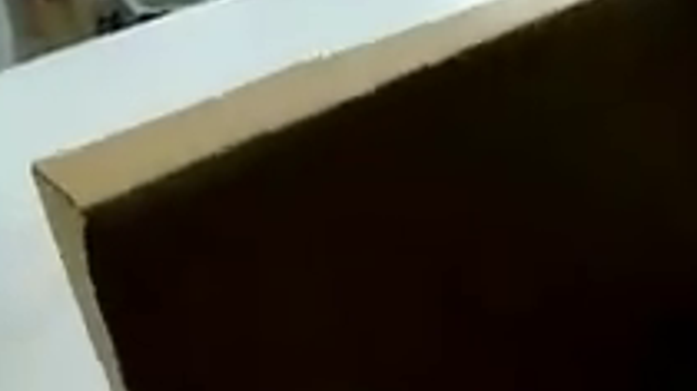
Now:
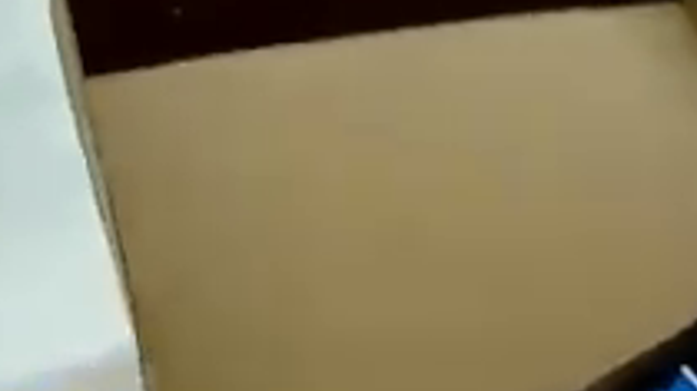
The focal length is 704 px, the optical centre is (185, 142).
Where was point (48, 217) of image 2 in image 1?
out of view
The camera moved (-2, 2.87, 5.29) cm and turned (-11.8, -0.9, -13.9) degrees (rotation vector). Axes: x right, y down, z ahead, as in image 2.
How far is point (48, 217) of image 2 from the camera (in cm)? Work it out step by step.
Match in image 1: out of view, so can't triangulate
Estimated depth ≈ 34.1 cm
